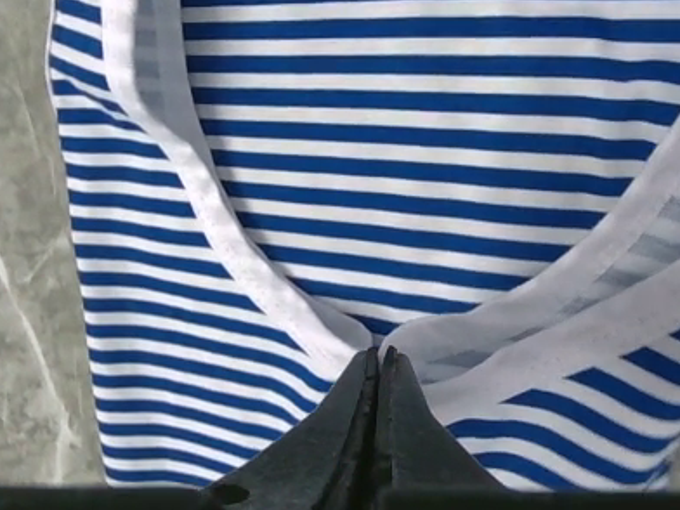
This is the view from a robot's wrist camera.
Camera-to-spot at <450, 137> range?
18.1 cm
What's the distance from my viewpoint to the spot at <299, 233>?
21.2 cm
The spot at <45, 372> closer than the spot at <457, 243>? Reply YES or NO.
NO
Say which is more distant from the camera: the spot at <526, 191> or the spot at <382, 281>.
The spot at <382, 281>
how far away is the spot at <96, 148> from the camera in this shot
23.4 cm
What's the straight distance from the spot at <299, 233> over to the spot at <450, 137>?
5.7 cm
